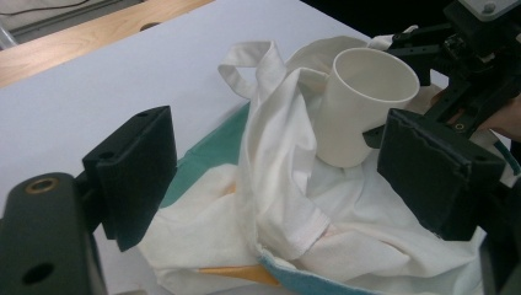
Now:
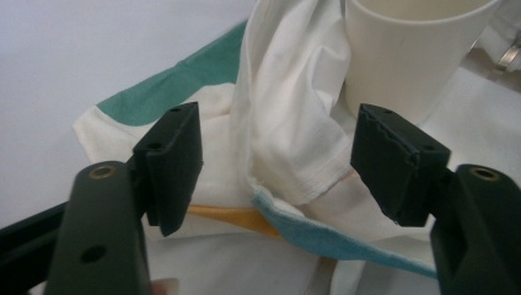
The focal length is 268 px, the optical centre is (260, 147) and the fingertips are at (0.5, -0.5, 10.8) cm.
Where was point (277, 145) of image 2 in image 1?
[273, 219]
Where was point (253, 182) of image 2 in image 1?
[259, 247]
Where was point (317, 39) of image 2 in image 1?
[292, 133]
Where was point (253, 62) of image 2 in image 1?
[250, 158]
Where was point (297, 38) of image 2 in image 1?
[278, 135]
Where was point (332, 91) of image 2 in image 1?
[306, 170]
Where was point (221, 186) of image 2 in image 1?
[234, 250]
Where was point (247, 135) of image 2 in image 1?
[253, 214]
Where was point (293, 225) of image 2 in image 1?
[288, 275]
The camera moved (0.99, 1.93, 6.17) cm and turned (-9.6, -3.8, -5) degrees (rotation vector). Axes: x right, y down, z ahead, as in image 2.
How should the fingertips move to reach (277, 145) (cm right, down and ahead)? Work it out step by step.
Match in image 1: (273, 219)
Lens distortion: small
Without the rotation = (273, 219) rotated by (9.6, 3.8, 5) degrees = (286, 174)
Disparity in y = 174 − 145 = 29 px
Pixels from centre = 174 − 147 = 27 px
Depth = (focal length × move down − pixels from centre × move ahead) ÷ disparity = (268 × 1.93 − 27 × 6.17) ÷ 29 = (517.24 − 166.59) ÷ 29 = 350.65 ÷ 29 = 12.1 cm
Right of the camera = (x − centre x) × depth ÷ focal length = (277 − 260) × 12.1 ÷ 268 = 0.8 cm
Down from the camera = (y − centre y) × depth ÷ focal length = (145 − 147) × 12.1 ÷ 268 = -0.1 cm
Offset = (right, down, depth) − fingertips = (0.8, -0.1, 12.1) − (0.5, -0.5, 10.8) = (0.3, 0.4, 1.3) cm
Between the fingers? maybe
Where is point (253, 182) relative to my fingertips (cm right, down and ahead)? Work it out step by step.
Match in image 1: (259, 247)
Lens distortion: small
Without the rotation = (259, 247) rotated by (9.6, 3.8, 5) degrees = (270, 199)
Disparity in x = 270 − 253 = 17 px
Pixels from centre = 270 − 260 = 10 px
Depth = (focal length × move right − pixels from centre × move ahead) ÷ disparity = (268 × 0.99 − 10 × 6.17) ÷ 17 = (265.32 − 61.7) ÷ 17 = 203.62 ÷ 17 = 12.0 cm
Right of the camera = (x − centre x) × depth ÷ focal length = (253 − 260) × 12.0 ÷ 268 = -0.3 cm
Down from the camera = (y − centre y) × depth ÷ focal length = (182 − 147) × 12.0 ÷ 268 = 1.6 cm
Offset = (right, down, depth) − fingertips = (-0.3, 1.6, 12.0) − (0.5, -0.5, 10.8) = (-0.8, 2.1, 1.2) cm
Between the fingers? no
